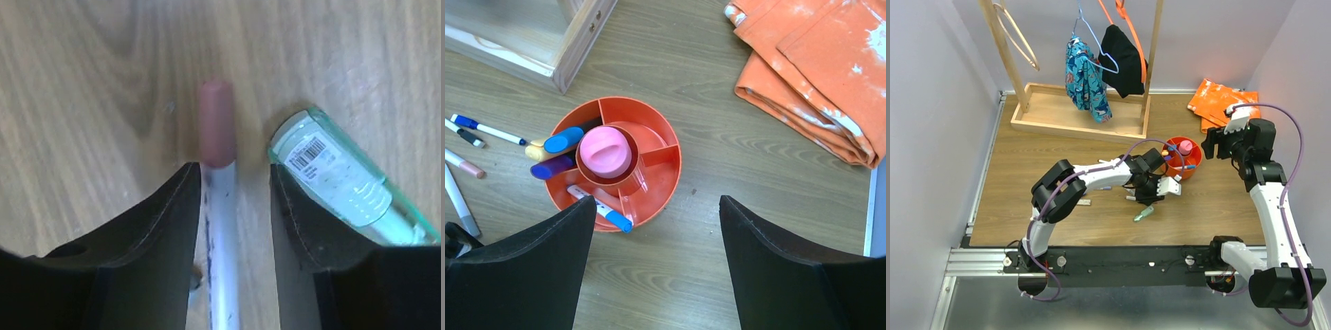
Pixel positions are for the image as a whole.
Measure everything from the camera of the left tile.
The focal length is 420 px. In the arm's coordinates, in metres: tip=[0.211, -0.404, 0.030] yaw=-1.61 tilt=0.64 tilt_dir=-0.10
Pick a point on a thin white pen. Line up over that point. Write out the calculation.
Thin white pen: pixel (218, 263)
Spot straight below the gripper: (234, 166)
Gap right in the image ≈ -0.007 m
Gap up in the image ≈ -0.041 m
Image right, in the arm's axes = (cos(yaw), sin(yaw)) = (cos(-1.61), sin(-1.61)) = (-0.039, -0.999)
Image up, in the arm's axes = (-sin(yaw), cos(yaw)) = (0.999, -0.039)
Move = gap right × image right + gap up × image up = -0.007 × (-0.039, -0.999) + (-0.041) × (0.999, -0.039) = (-0.041, 0.009) m
Goal = tip + move = (0.211, -0.404) + (-0.041, 0.009) = (0.170, -0.395) m
Length of the move = √((-0.041)² + 0.009²) = 0.042 m
Lined up before moving (within 0.02 m)? 0.042 ≥ 0.02, so no
